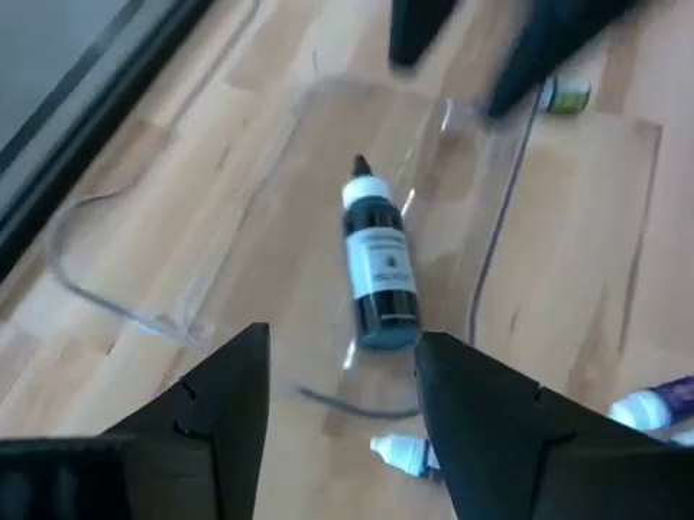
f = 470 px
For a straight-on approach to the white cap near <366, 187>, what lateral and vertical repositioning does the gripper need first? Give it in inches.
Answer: I'd say 1.0 inches to the right and 0.2 inches up.
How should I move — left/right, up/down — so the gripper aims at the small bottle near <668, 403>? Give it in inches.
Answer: Needs 6.3 inches to the right and 3.1 inches down to point at the small bottle near <668, 403>.
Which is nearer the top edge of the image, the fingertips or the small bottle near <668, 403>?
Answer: The fingertips are nearer the top of the image than the small bottle near <668, 403>.
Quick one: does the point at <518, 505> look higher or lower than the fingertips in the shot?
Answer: The point at <518, 505> is lower in the shot.
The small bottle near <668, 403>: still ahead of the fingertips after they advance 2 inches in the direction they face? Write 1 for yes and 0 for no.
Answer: 1
